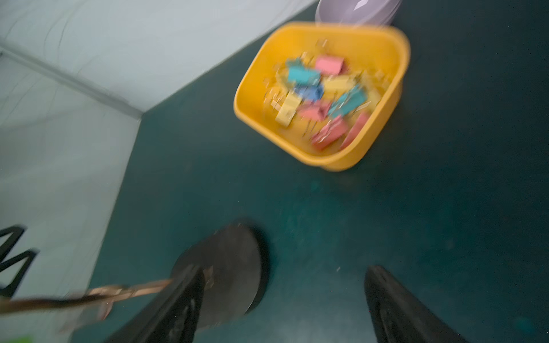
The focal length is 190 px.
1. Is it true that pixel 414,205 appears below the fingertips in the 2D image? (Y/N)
N
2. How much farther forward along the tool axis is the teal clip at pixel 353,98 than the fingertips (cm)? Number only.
21.6
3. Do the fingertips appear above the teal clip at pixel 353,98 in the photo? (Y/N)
N
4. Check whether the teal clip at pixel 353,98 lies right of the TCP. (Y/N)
Y
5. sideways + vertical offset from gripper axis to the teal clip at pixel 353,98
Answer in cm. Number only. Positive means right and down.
(10.1, -5.0)
